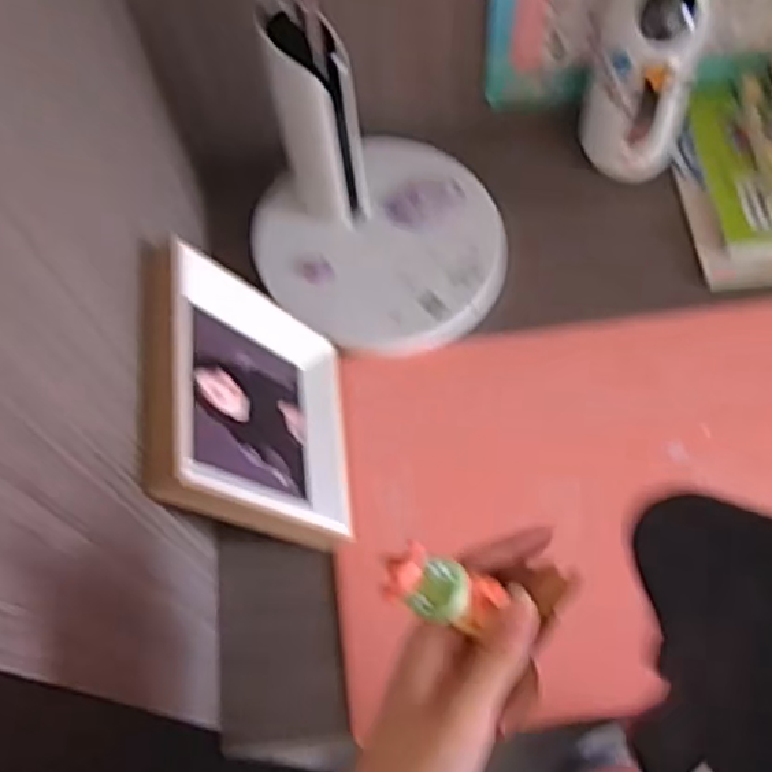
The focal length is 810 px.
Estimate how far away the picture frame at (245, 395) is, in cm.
57.7
